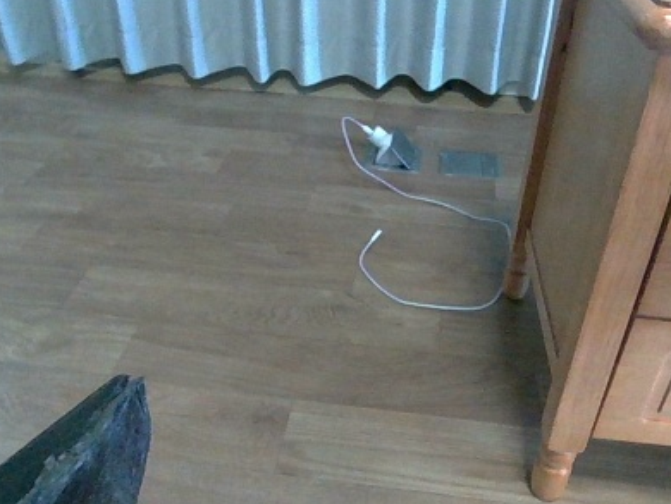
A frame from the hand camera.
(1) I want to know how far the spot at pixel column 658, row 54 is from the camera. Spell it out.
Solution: forty-four centimetres
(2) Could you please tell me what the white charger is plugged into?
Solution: The white charger is plugged into a pop-up metal outlet set in the floor.
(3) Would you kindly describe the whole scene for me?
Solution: A white cable runs from a charger in a floor outlet and curves across a brown wood-look floor, beside a wooden piece of furniture with turned legs on the right. Pale blue-grey curtains hang along the back. A dark, pointed object, possibly part of the gripper, pokes in at the lower left.
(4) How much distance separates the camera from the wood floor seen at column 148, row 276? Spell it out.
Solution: one hundred six centimetres
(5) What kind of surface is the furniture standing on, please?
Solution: A wood-look plank floor.
